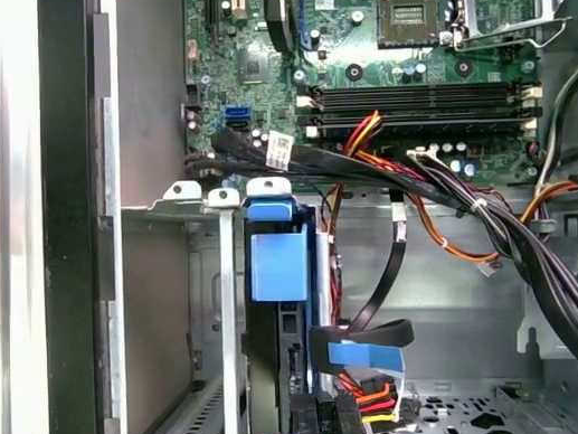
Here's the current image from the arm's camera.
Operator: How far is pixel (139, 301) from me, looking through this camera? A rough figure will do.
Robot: 23 cm
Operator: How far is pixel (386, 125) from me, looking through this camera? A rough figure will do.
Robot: 28 cm
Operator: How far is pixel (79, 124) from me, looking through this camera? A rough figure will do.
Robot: 16 cm
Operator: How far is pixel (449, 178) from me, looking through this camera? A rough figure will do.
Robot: 25 cm
